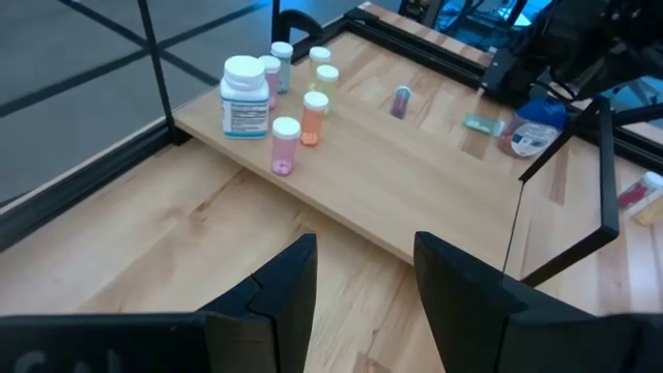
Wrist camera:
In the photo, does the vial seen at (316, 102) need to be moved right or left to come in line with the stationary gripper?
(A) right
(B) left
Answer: (A)
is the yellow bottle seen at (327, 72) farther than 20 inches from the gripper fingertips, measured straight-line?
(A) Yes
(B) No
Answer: (B)
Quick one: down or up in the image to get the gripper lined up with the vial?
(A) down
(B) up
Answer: (B)
